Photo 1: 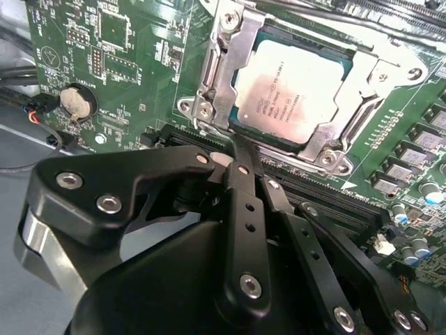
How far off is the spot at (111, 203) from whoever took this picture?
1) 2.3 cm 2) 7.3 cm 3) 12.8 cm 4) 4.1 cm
2
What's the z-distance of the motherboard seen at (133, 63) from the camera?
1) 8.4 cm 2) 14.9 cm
2
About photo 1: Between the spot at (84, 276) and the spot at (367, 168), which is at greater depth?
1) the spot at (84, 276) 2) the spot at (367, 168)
2
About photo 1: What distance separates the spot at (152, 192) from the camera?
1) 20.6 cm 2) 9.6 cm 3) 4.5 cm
2
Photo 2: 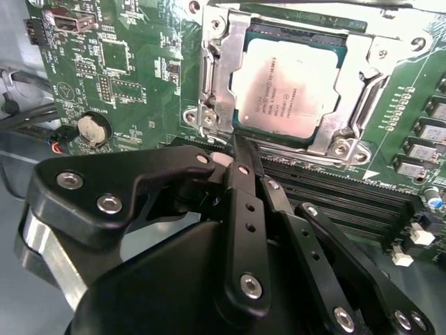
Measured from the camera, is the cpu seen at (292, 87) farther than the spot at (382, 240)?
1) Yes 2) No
2
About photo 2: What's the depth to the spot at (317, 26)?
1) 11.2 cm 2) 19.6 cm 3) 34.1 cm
1
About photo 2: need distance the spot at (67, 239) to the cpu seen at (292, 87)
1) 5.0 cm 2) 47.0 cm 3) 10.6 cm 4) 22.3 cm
3
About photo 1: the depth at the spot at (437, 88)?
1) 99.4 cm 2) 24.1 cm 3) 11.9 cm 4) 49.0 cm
3
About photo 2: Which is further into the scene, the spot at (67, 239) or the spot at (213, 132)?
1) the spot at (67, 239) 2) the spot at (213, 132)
2
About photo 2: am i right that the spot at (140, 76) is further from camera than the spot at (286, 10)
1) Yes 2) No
1
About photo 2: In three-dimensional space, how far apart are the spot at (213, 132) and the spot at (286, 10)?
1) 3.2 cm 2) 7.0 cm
2
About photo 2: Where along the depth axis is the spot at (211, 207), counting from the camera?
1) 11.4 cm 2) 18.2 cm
1
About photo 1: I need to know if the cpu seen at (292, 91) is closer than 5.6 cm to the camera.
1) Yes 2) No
2
